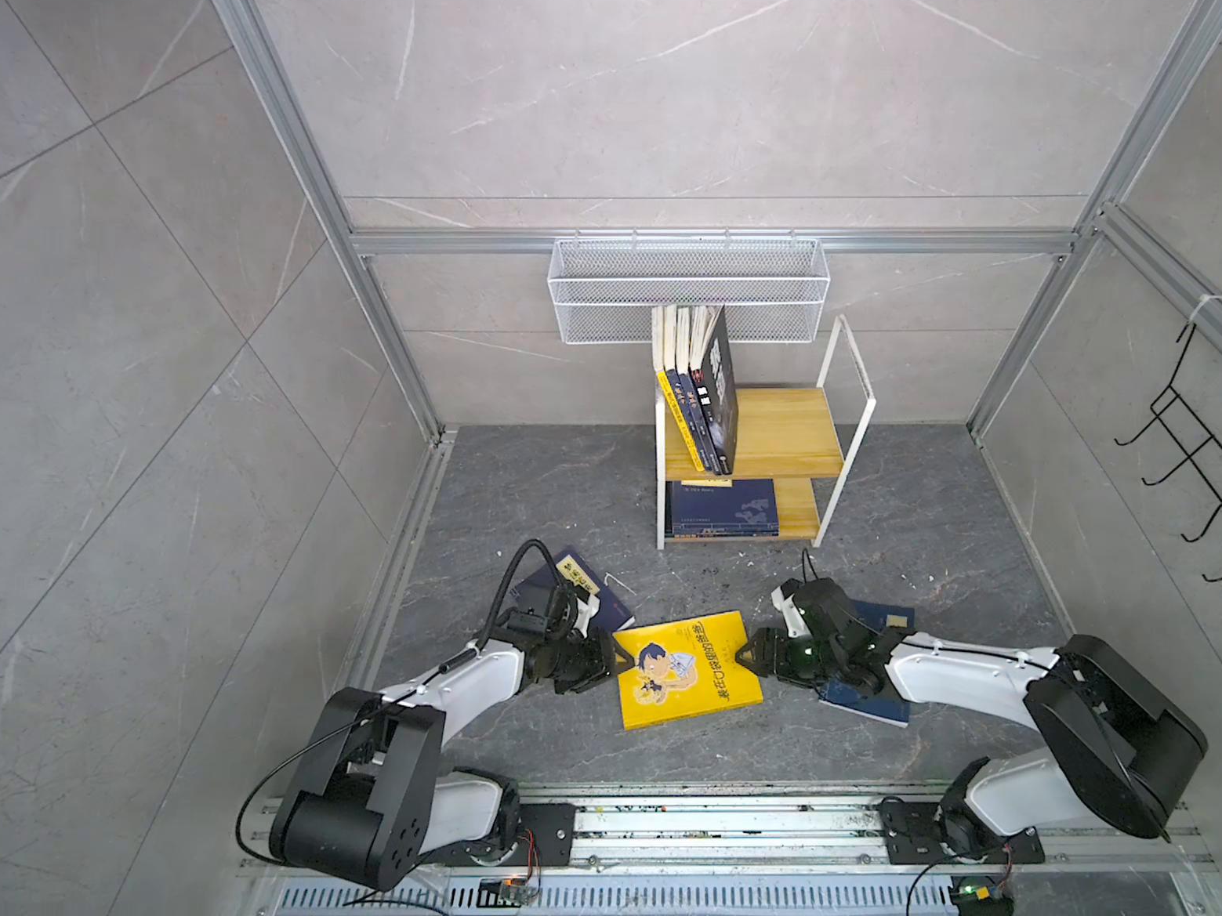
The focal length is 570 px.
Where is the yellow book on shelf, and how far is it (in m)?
(658, 317), 0.802 m
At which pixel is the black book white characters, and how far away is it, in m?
(712, 375), 0.802 m
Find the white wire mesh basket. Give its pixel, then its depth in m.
(785, 285), 0.925 m
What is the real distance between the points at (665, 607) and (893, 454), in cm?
59.1
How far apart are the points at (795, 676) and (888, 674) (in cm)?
18.0
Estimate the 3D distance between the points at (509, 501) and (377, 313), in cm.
41.0
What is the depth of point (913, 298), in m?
1.04
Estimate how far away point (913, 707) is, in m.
0.86
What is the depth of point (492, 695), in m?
0.59
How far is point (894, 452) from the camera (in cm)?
120.3
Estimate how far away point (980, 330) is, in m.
1.10
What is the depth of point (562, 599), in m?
0.76
